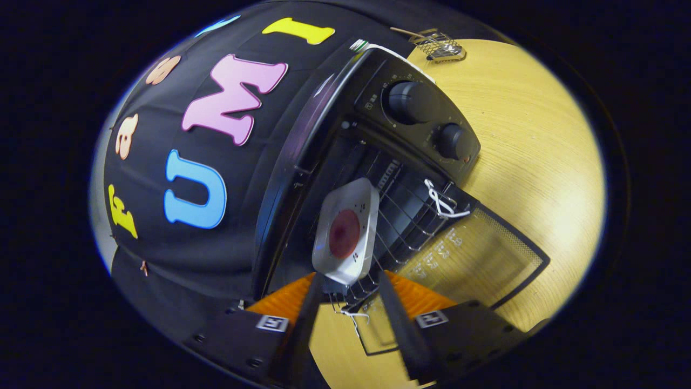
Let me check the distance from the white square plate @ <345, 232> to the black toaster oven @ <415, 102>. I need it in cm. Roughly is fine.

About 19 cm.

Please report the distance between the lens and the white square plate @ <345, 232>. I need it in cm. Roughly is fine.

Depth: 23 cm.

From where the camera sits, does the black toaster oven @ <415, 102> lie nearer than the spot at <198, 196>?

yes

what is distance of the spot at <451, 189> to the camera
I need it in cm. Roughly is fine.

The spot at <451, 189> sits about 16 cm away.

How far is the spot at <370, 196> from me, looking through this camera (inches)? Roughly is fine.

It's about 8 in away.

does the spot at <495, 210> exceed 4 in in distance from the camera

yes

